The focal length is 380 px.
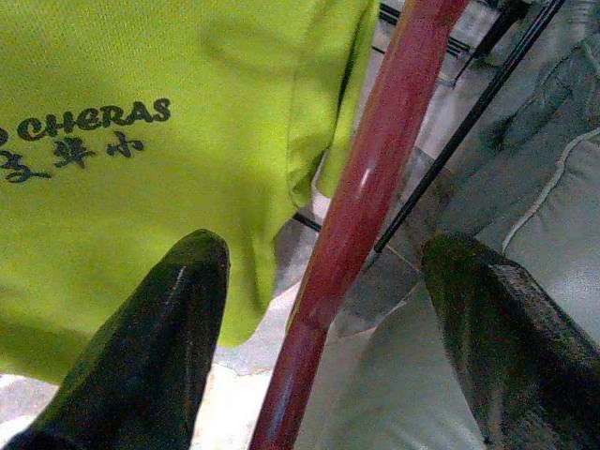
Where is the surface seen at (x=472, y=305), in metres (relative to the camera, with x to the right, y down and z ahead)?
(0.035, 0.017, 0.077)

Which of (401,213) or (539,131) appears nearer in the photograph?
(539,131)

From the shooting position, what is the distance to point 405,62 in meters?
0.080

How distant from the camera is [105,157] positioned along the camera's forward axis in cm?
21.6

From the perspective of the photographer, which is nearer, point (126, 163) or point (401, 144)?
point (401, 144)

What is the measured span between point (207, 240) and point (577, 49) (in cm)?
53.1

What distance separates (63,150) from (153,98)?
0.058 metres

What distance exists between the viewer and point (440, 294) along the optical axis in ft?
0.306

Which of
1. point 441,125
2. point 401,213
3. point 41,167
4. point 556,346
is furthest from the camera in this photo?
point 441,125

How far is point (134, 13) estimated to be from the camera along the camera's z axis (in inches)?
6.38

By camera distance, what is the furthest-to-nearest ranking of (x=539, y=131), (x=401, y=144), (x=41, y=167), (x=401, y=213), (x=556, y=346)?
(x=401, y=213)
(x=539, y=131)
(x=41, y=167)
(x=401, y=144)
(x=556, y=346)

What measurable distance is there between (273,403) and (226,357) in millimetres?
648

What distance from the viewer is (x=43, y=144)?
7.81 inches

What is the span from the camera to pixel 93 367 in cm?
5.8

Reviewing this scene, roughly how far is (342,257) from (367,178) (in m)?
0.018

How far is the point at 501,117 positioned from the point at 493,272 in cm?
58.5

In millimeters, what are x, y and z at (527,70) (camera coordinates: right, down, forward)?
(304, -202, 506)

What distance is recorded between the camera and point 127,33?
16.7 cm

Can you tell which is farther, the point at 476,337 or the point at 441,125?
the point at 441,125

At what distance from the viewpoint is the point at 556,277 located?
28.7 centimetres

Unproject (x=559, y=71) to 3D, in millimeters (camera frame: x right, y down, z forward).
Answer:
(320, -185, 468)

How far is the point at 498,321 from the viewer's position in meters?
0.069

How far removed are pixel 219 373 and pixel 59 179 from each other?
548mm
